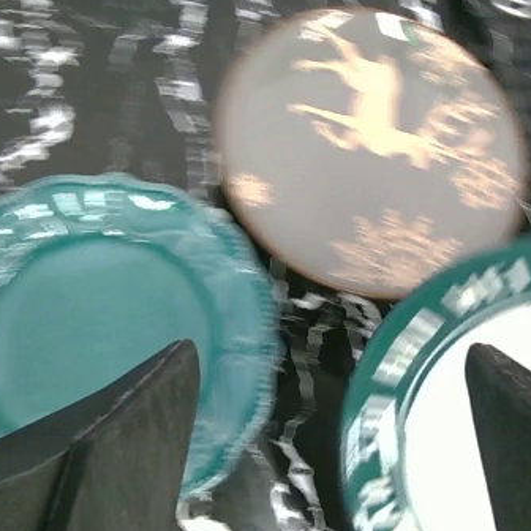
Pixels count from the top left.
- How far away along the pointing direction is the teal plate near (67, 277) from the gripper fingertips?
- ~15.5cm
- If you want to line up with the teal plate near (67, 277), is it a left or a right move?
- left
